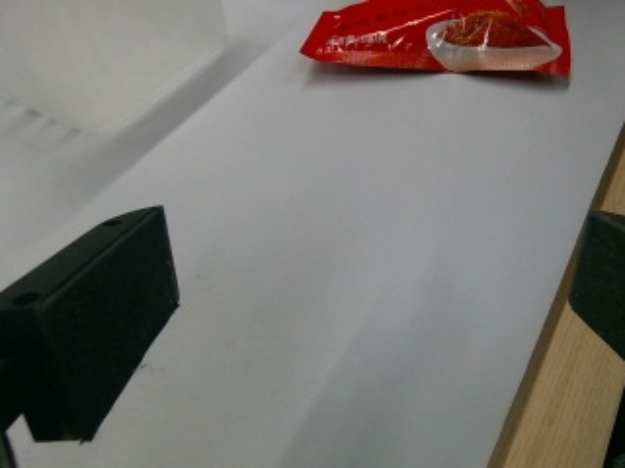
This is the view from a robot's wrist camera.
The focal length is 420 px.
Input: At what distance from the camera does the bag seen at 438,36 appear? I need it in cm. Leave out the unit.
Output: 24.1
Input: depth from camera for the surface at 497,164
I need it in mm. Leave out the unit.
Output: 198
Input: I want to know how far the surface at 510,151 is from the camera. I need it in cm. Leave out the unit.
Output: 20.2
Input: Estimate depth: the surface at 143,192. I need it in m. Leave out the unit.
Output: 0.227
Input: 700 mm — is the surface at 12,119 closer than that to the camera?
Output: yes
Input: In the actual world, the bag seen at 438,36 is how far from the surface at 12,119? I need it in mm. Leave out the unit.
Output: 279
